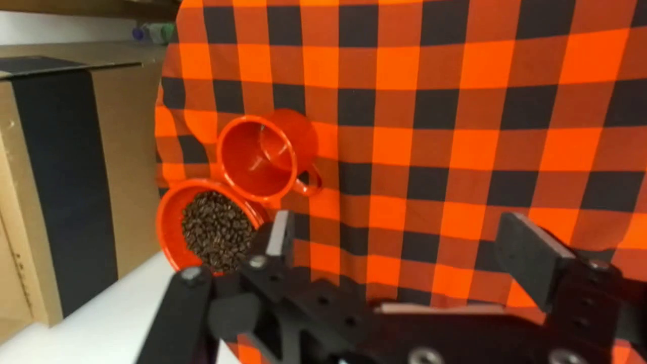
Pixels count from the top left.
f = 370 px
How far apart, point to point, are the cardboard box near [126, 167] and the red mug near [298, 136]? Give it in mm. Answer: Around 380mm
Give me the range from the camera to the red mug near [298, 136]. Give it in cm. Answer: Around 37.7cm
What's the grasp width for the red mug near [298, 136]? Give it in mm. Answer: Around 106mm
